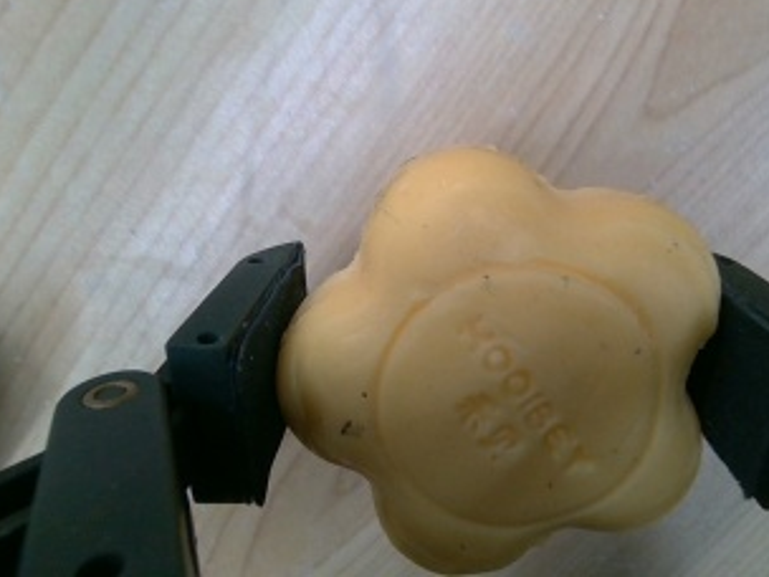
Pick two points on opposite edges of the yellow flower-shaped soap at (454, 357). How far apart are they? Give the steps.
Physical span ≈ 5.6 cm
Endpoints: (301, 311), (700, 433)
Span in the image = √((700 − 301)² + (433 − 311)²) = 417 px
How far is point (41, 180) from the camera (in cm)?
11.9
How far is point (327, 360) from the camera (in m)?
0.069
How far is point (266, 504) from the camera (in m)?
0.131
